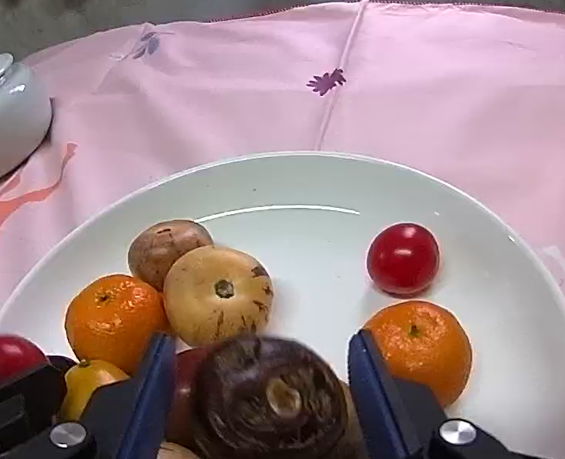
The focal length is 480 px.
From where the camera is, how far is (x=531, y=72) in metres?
0.311

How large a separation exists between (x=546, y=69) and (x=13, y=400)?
15.15 inches

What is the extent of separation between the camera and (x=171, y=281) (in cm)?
19.2

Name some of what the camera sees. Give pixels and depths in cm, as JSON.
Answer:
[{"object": "dark round fruit", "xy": [267, 406], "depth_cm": 12.3}]

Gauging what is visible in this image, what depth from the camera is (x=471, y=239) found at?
201mm

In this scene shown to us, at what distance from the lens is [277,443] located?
0.120 m

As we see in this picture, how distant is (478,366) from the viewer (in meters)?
0.175

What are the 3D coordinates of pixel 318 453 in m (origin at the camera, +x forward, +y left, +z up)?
(0.123, -0.010, -0.063)

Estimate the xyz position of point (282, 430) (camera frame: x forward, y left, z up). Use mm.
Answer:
(120, 0, -54)

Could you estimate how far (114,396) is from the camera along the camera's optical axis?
91mm

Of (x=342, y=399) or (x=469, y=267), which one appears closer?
(x=342, y=399)

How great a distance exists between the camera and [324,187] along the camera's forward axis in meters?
0.243

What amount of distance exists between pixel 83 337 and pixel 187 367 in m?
0.052

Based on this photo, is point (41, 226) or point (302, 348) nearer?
point (302, 348)

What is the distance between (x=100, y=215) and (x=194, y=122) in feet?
0.402

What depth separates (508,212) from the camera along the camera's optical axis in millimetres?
234

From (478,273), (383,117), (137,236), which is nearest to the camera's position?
(478,273)

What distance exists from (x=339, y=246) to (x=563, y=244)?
0.117 metres
